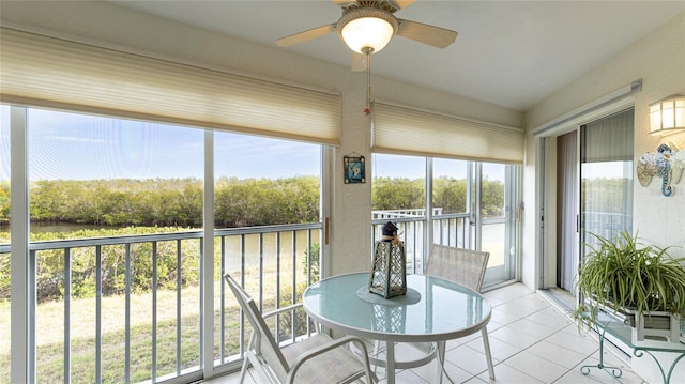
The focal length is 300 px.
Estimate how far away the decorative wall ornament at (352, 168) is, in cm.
267.8
